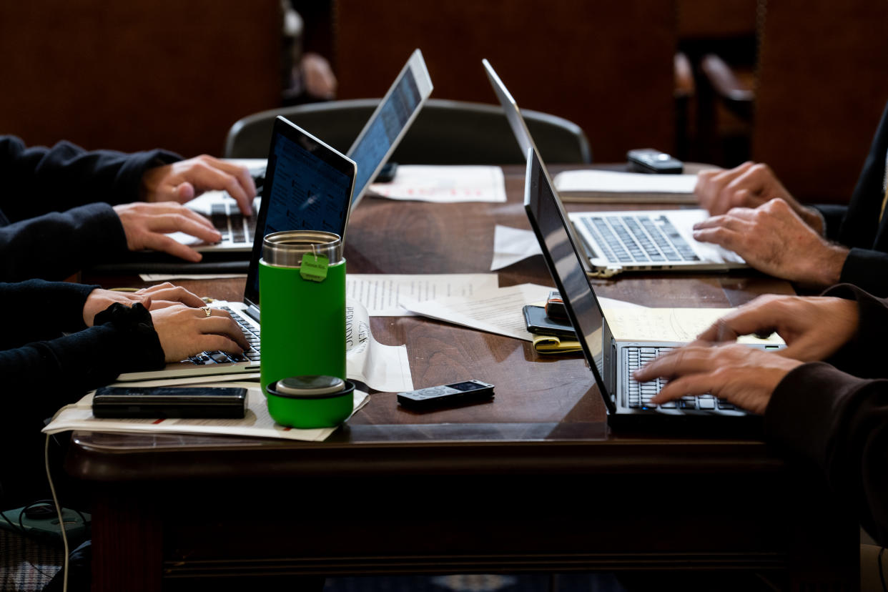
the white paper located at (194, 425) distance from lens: 1.22 m.
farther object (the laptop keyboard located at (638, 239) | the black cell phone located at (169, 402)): The laptop keyboard.
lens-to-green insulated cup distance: 1.20 m.
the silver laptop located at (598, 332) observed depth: 1.34 m.
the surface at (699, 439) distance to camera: 1.21 m.
